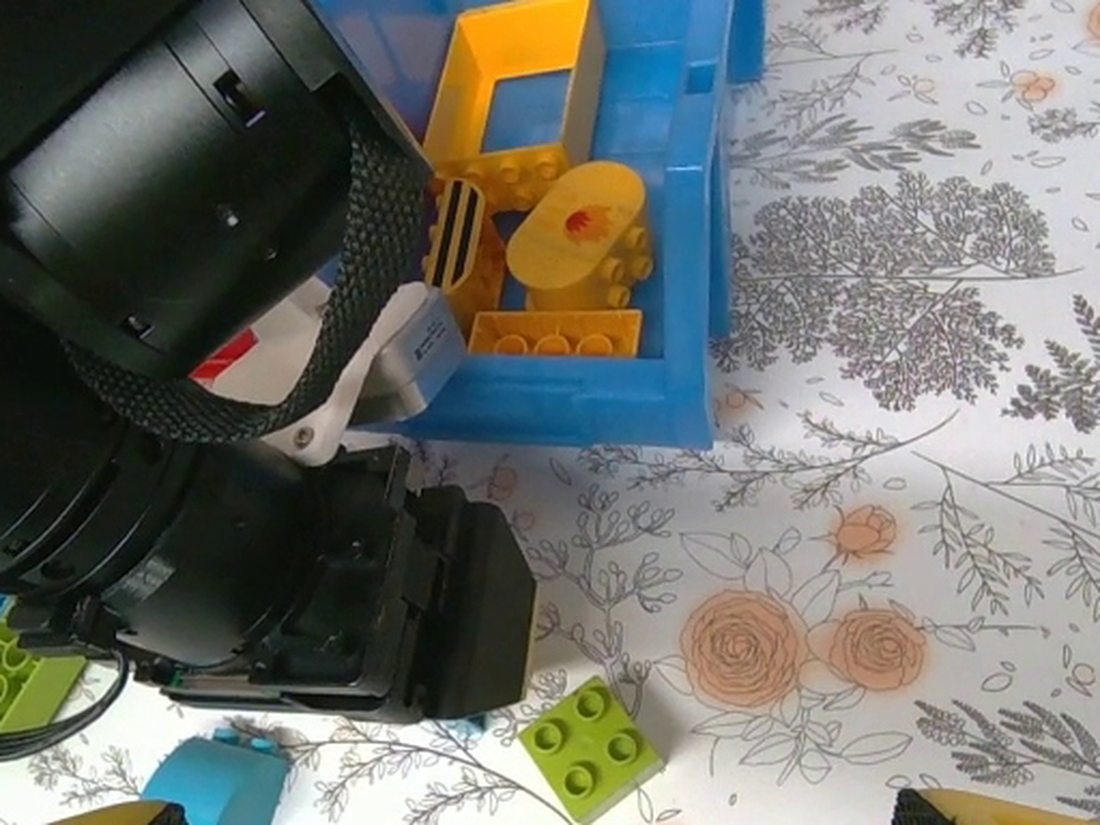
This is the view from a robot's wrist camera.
Prompt: If the blue curved lego at (224, 785) were pushed to the left in the image, would it end up nearer the photo's centre?
Response: No

Prompt: If a grasp were aimed at the exact centre of this view, on which side of the blue curved lego at (224, 785) would the gripper close, right or left?
Response: Right

